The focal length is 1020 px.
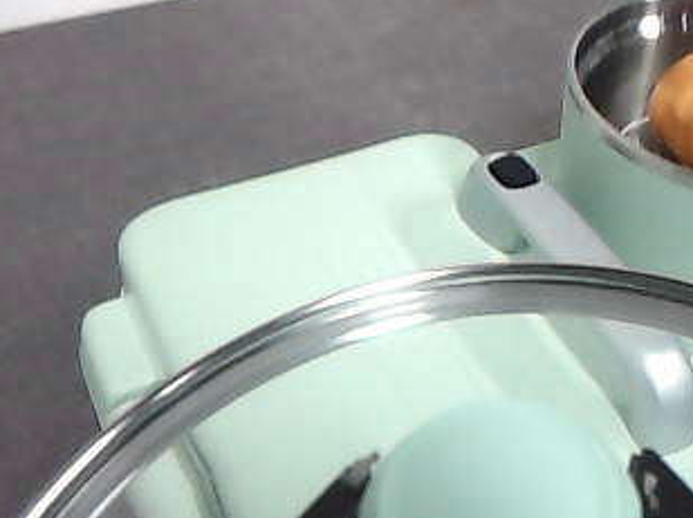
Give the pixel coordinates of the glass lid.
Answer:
[218,451]

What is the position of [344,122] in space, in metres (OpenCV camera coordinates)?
(-0.001, -0.084, 0.631)

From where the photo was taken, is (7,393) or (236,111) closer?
(7,393)

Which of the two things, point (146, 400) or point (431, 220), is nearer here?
point (146, 400)

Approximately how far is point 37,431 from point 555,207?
0.250 meters

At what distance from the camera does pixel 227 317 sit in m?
0.398

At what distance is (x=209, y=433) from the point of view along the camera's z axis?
36.1 centimetres

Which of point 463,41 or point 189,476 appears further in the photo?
point 463,41

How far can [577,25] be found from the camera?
0.710 m

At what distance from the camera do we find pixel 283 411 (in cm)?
36.4

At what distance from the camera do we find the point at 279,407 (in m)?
0.366

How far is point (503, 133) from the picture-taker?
0.620 meters

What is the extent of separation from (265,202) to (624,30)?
0.185 m

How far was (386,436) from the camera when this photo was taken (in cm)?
35.3

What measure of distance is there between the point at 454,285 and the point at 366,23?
56.7 cm

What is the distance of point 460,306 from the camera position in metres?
0.176

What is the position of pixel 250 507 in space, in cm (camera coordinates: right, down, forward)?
(-3.0, 8.0, 33.9)

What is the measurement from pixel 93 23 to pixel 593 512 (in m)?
0.676
